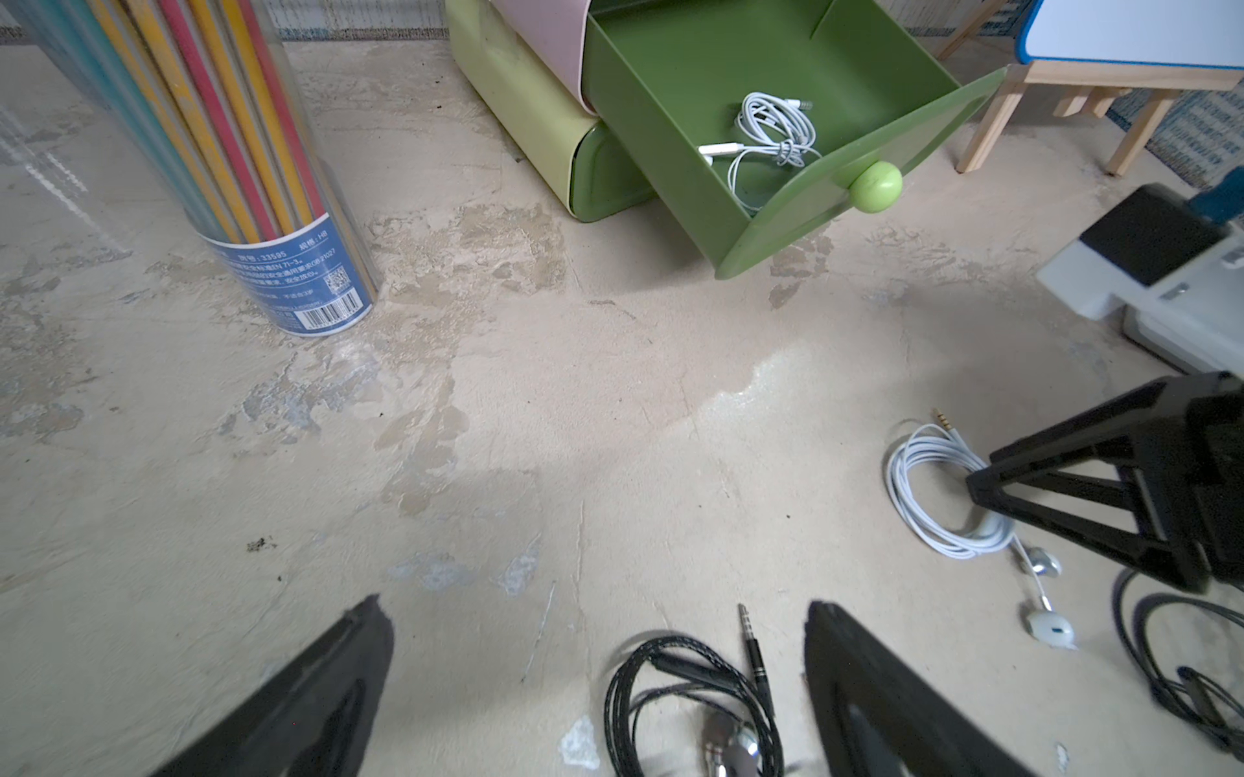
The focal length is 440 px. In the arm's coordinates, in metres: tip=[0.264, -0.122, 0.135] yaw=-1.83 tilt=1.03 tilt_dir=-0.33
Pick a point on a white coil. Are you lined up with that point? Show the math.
White coil: at (935, 485)
Spot straight below the gripper: (569, 646)
Error right in the image ≈ 0.214 m
Error up in the image ≈ 0.078 m
Image right, in the arm's axes = (cos(yaw), sin(yaw)) = (cos(-1.83), sin(-1.83)) = (-0.256, -0.967)
Image up, in the arm's axes = (-sin(yaw), cos(yaw)) = (0.967, -0.256)
Move = error right * image right + error up * image up = 0.214 * (-0.256, -0.967) + 0.078 * (0.967, -0.256) = (0.021, -0.227) m
New position = tip + move = (0.264, -0.122) + (0.021, -0.227) = (0.285, -0.349) m
Length of the move = sqrt(0.021^2 + (-0.227)^2) = 0.228 m
Lined up (within 0.02 m)? 0.228 >= 0.02, so no
